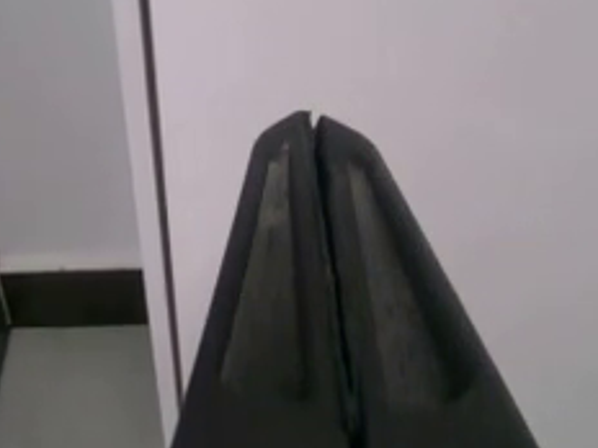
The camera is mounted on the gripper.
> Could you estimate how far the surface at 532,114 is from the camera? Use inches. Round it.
12 inches
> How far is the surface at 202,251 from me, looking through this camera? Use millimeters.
331 millimeters
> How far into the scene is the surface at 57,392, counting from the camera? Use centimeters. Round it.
69 centimeters
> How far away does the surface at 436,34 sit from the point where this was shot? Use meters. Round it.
0.27 meters
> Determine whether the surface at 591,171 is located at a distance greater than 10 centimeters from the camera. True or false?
true
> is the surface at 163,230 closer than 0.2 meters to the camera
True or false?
false
